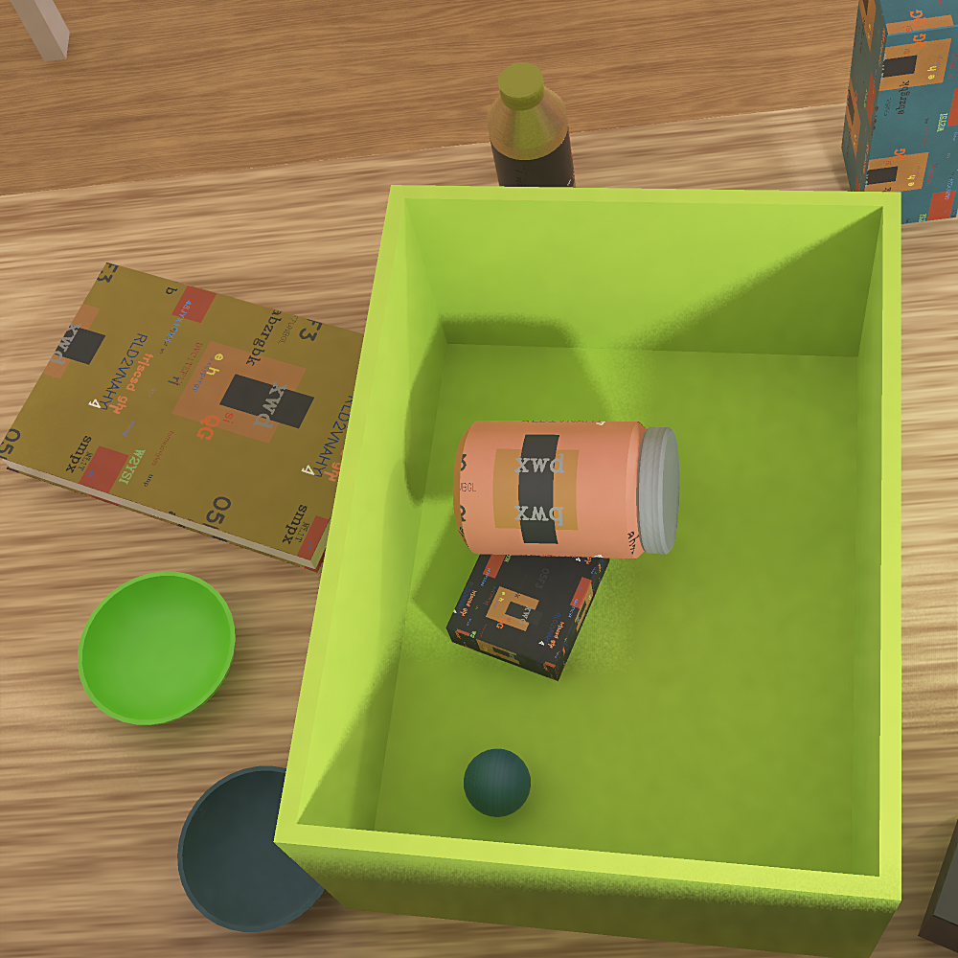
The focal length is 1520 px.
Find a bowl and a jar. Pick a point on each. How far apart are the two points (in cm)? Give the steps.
Bowl: at (242, 855), depth ≈ 91.7 cm
Jar: at (566, 489), depth ≈ 87.0 cm
Gap across the image ≈ 29.4 cm
Depth gap = 91.7 − 87.0 = 4.7 cm
Straight-line distance = √(gap across the image² + depth gap²) = √(29.4² + 4.7²) = 29.8 cm
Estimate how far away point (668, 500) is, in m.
0.883
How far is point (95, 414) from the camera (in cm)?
105.4
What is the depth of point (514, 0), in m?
2.275
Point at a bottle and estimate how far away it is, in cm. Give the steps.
Position in the image: (530, 131)
Edge pixels: (489, 132), (568, 122)
Size in the image = √((568 − 489)² + (132 − 122)²) = 80 px
Physical size ≈ 5.4 cm
Distance = focal length × physical size ÷ size in the image = 1520 × 5.4 ÷ 80 = 102.6 cm
